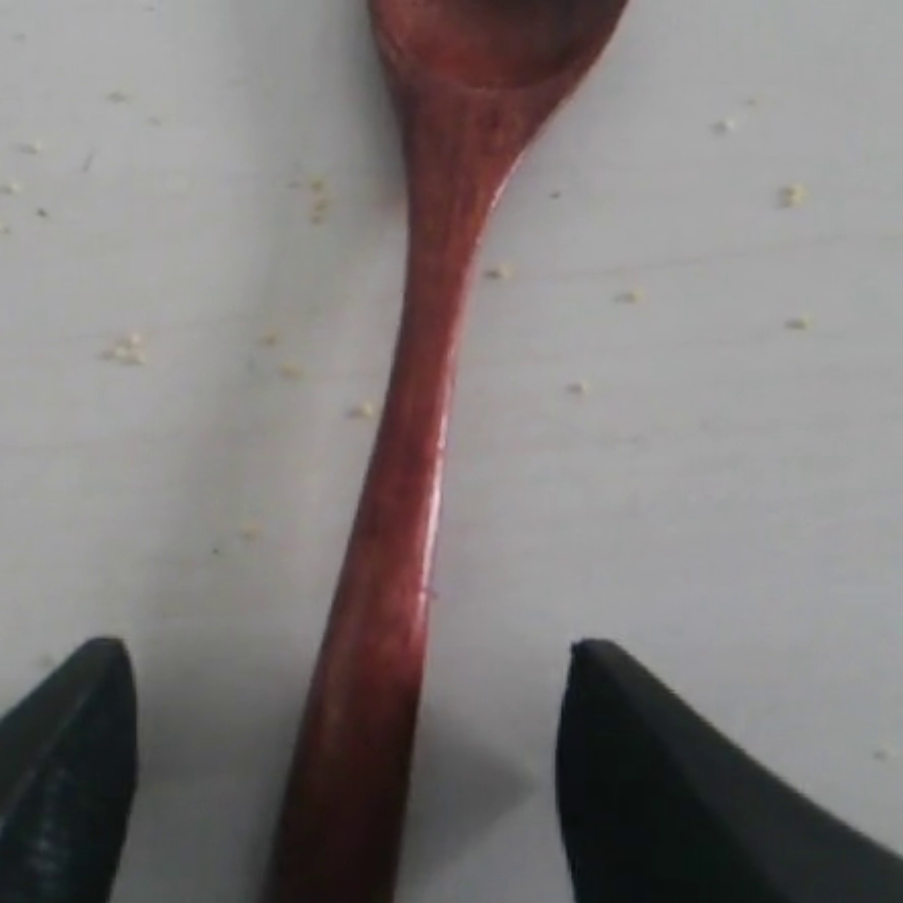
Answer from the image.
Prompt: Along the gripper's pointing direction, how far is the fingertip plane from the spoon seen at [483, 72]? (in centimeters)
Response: About 6.2 cm.

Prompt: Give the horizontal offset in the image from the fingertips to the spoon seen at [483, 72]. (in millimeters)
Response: About 21 mm to the right, I think.

